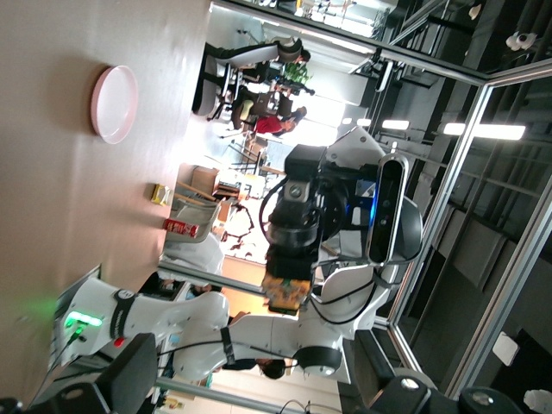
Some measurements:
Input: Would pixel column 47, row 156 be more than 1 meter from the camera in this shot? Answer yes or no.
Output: No
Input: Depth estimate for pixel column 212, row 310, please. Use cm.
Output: 86.7 centimeters
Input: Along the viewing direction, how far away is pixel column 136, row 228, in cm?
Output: 117.8 centimeters
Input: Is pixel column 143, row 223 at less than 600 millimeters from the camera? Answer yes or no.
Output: No
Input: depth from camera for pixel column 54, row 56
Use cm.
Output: 57.1 centimeters
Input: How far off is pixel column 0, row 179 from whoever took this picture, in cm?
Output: 52.6 centimeters
